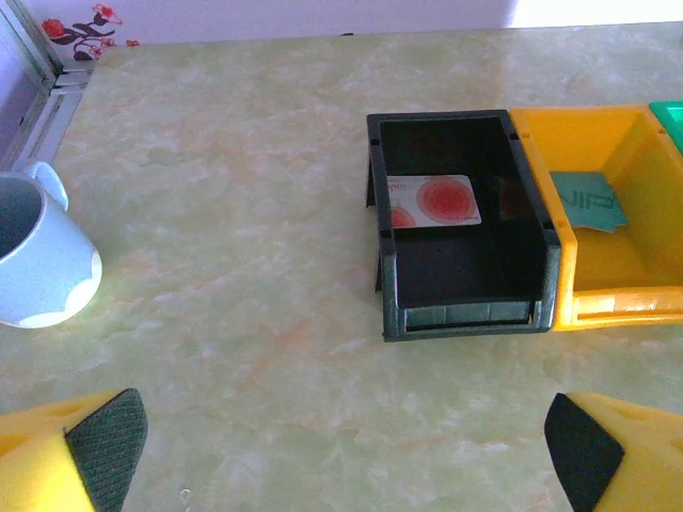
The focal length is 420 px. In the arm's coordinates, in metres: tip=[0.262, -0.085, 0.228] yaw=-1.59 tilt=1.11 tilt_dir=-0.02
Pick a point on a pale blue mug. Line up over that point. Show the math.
Pale blue mug: at (50, 264)
Going straight down, the gripper lands at: (345, 488)
Offset right in the image ≈ -0.209 m
Offset up in the image ≈ 0.129 m
Image right, in the arm's axes = (cos(yaw), sin(yaw)) = (cos(-1.59), sin(-1.59)) = (-0.019, -1.000)
Image up, in the arm's axes = (-sin(yaw), cos(yaw)) = (1.000, -0.019)
Move = offset right × image right + offset up × image up = -0.209 × (-0.019, -1.000) + 0.129 × (1.000, -0.019) = (0.133, 0.207) m
Target = tip + move = (0.262, -0.085) + (0.133, 0.207) = (0.395, 0.122) m
Length of the move = √(0.133² + 0.207²) = 0.246 m
Lined up already (within 0.02 m)? 0.246 ≥ 0.02, so no
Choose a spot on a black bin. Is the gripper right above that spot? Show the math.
Black bin: at (482, 277)
Going straight down, the gripper lands at: (345, 488)
Offset right in the image ≈ 0.112 m
Offset up in the image ≈ 0.155 m
Image right, in the arm's axes = (cos(yaw), sin(yaw)) = (cos(-1.59), sin(-1.59)) = (-0.019, -1.000)
Image up, in the arm's axes = (-sin(yaw), cos(yaw)) = (1.000, -0.019)
Move = offset right × image right + offset up × image up = 0.112 × (-0.019, -1.000) + 0.155 × (1.000, -0.019) = (0.153, -0.115) m
Target = tip + move = (0.262, -0.085) + (0.153, -0.115) = (0.415, -0.200) m
Length of the move = √(0.153² + (-0.115)²) = 0.191 m
Lined up (within 0.02 m)? 0.191 ≥ 0.02, so no
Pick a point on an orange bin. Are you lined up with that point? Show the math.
Orange bin: at (620, 276)
Going straight down, the gripper lands at: (345, 488)
Offset right in the image ≈ 0.229 m
Offset up in the image ≈ 0.158 m
Image right, in the arm's axes = (cos(yaw), sin(yaw)) = (cos(-1.59), sin(-1.59)) = (-0.019, -1.000)
Image up, in the arm's axes = (-sin(yaw), cos(yaw)) = (1.000, -0.019)
Move = offset right × image right + offset up × image up = 0.229 × (-0.019, -1.000) + 0.158 × (1.000, -0.019) = (0.154, -0.232) m
Target = tip + move = (0.262, -0.085) + (0.154, -0.232) = (0.416, -0.317) m
Length of the move = √(0.154² + (-0.232)²) = 0.278 m
Lined up (within 0.02 m)? 0.278 ≥ 0.02, so no
